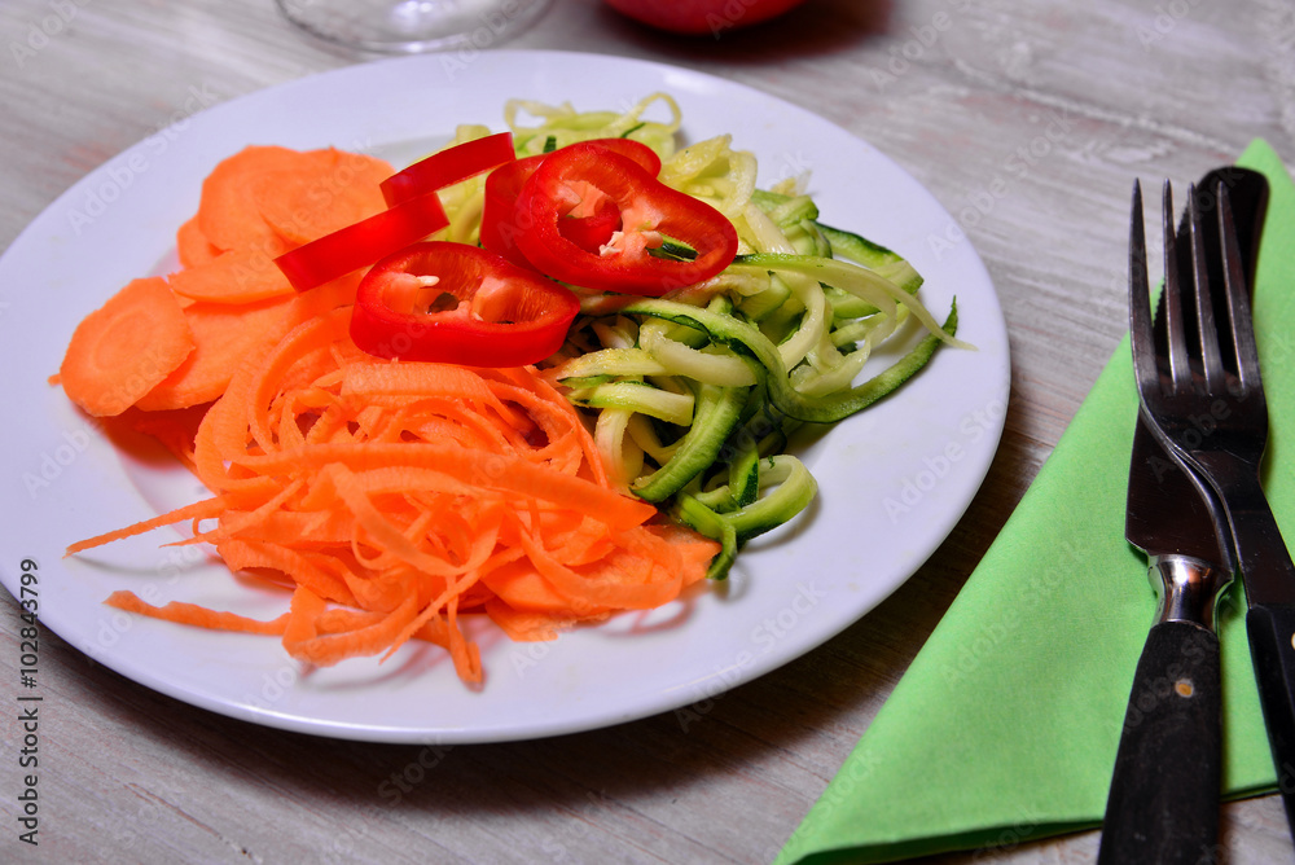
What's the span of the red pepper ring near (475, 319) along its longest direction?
0.051 m

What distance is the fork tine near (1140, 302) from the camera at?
0.333 m

